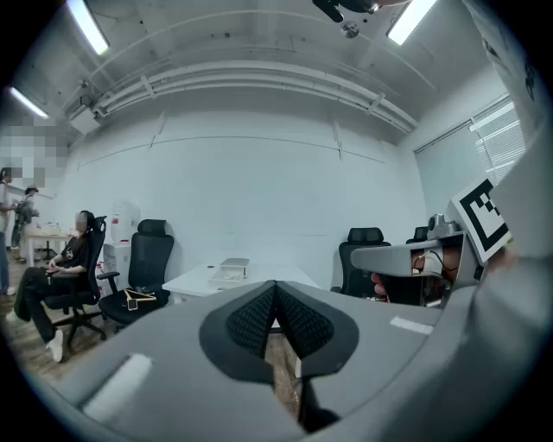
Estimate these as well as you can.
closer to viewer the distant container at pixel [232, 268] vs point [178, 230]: the distant container at pixel [232, 268]
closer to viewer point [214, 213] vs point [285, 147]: point [214, 213]
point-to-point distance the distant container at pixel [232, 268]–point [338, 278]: 113 cm
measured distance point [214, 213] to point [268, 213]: 53 cm
